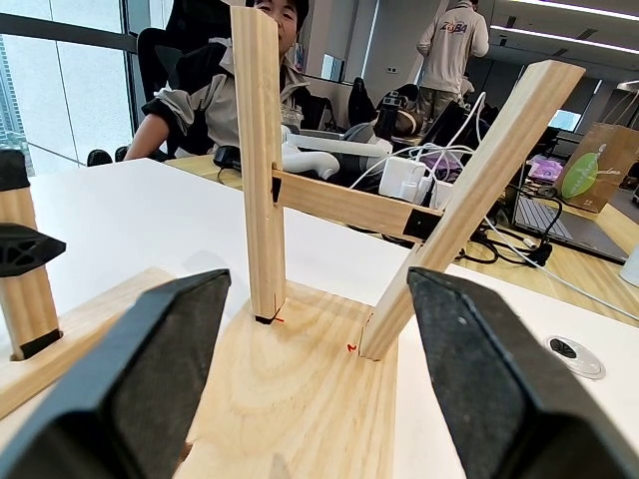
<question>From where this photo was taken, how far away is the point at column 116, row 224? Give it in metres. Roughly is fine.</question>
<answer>The point at column 116, row 224 sits about 0.38 m away.</answer>
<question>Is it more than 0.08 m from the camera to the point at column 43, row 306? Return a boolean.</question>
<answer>True</answer>
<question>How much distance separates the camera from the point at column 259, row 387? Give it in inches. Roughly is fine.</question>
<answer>Maybe 8 in.</answer>
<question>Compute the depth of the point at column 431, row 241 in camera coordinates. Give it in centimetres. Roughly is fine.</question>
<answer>20 cm or so.</answer>
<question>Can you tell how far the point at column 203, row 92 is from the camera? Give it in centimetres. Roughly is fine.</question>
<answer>About 100 cm from the camera.</answer>
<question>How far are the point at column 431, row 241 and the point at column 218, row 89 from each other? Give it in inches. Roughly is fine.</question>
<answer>Somewhere around 41 in.</answer>
